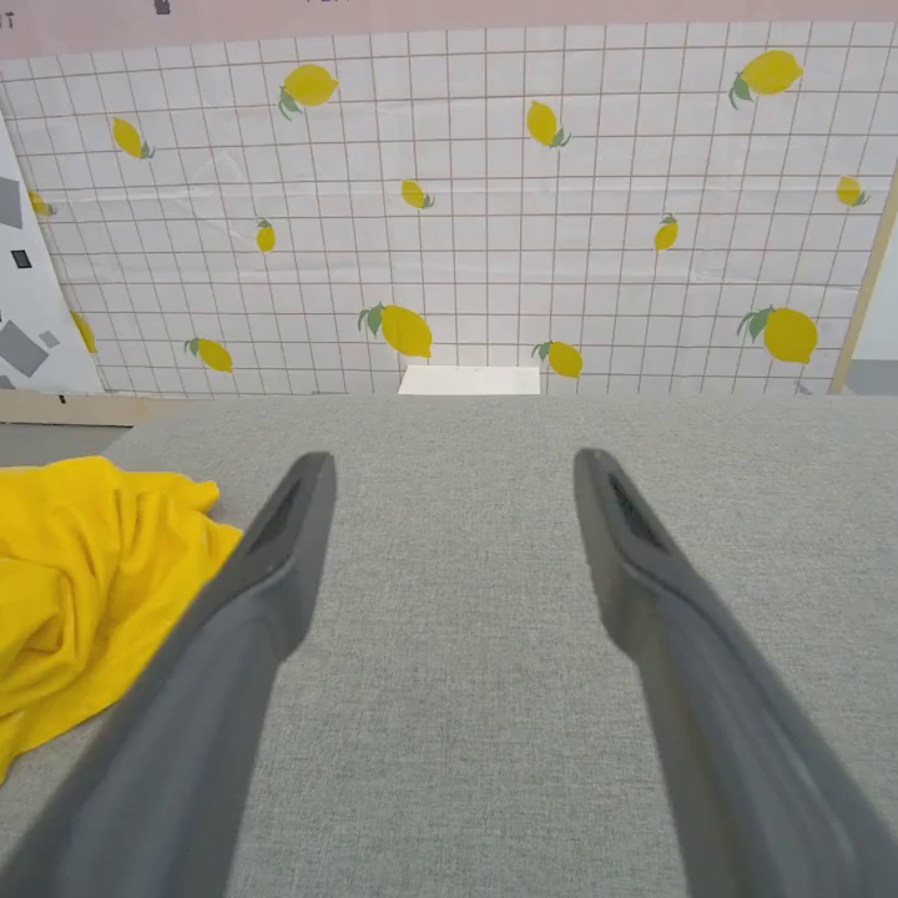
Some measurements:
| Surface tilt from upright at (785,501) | 90° |
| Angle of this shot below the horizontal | 34° |
